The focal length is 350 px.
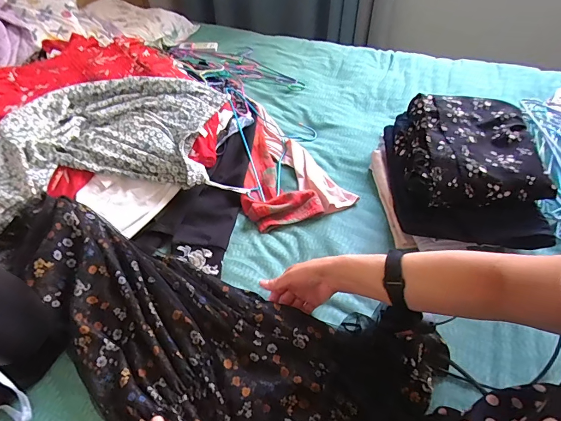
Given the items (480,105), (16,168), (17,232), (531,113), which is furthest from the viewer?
(531,113)

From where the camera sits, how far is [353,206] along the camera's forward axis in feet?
2.415

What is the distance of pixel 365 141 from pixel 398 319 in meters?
0.513

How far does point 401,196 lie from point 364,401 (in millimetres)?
359

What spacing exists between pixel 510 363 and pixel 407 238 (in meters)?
0.241

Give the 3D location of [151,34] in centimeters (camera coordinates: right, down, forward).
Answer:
(-43.2, -58.7, 117.5)

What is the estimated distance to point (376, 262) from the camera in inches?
19.54

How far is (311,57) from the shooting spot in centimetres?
120.0

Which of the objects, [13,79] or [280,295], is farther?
[13,79]

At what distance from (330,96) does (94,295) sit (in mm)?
809

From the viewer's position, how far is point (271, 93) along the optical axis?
1055 millimetres

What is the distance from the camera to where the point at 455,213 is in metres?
0.619

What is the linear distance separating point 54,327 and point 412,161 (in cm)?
65.9

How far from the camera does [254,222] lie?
2.356 feet

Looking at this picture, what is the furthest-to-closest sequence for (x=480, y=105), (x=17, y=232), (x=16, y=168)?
(x=480, y=105)
(x=16, y=168)
(x=17, y=232)

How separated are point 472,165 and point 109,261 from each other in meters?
0.632

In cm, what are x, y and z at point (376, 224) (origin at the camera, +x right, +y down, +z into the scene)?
(19.0, 2.7, 70.5)

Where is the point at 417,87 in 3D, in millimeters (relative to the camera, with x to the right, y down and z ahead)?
(409, -366, 1067)

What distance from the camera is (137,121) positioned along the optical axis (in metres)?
0.761

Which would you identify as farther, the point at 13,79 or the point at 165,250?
the point at 13,79

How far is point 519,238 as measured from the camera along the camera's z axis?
1.988 feet

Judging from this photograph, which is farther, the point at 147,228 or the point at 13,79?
the point at 13,79

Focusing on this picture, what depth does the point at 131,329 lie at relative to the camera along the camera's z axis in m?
0.538
